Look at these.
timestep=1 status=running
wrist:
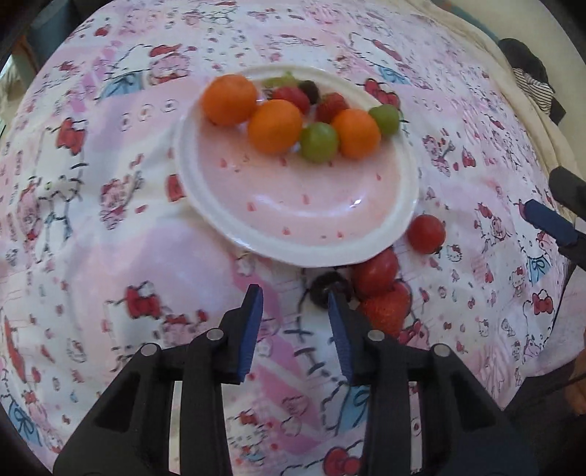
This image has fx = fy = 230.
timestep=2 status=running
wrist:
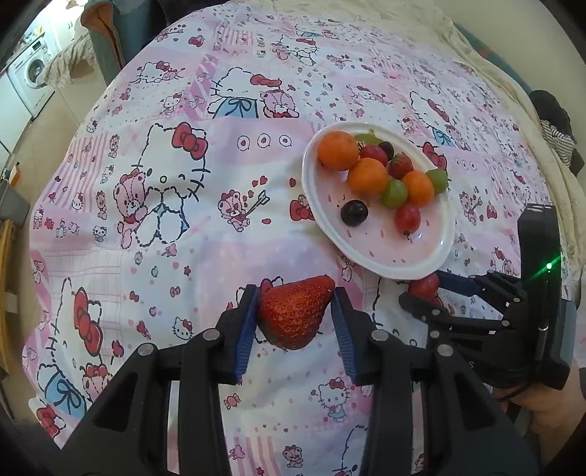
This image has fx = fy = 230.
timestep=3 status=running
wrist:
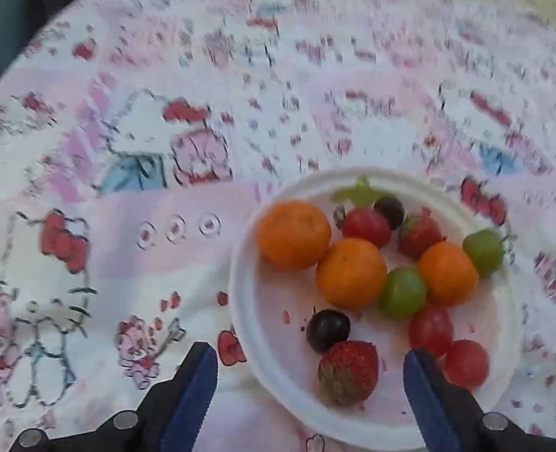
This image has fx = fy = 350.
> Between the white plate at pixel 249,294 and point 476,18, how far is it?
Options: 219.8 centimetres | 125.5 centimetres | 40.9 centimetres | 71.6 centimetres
71.6 centimetres
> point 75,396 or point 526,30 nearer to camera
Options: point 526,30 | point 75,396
point 75,396
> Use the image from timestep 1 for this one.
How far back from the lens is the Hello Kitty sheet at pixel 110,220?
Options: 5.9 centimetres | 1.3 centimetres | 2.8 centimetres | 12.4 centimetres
12.4 centimetres
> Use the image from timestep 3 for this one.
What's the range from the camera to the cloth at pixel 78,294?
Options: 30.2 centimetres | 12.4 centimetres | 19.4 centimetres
19.4 centimetres
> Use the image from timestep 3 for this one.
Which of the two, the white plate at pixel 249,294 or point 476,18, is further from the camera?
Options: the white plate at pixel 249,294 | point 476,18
point 476,18
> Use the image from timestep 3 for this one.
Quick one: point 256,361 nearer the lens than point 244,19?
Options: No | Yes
Yes
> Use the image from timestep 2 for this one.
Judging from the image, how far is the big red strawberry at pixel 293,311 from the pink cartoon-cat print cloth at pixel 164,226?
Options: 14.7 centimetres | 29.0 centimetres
14.7 centimetres
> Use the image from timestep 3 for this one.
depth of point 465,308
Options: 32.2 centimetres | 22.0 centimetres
22.0 centimetres
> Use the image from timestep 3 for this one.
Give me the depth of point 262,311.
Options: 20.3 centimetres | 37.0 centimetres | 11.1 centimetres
20.3 centimetres
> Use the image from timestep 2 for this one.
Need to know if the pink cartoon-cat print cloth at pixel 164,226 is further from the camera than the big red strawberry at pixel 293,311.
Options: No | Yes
Yes
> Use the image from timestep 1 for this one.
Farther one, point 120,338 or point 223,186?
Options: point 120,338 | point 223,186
point 223,186
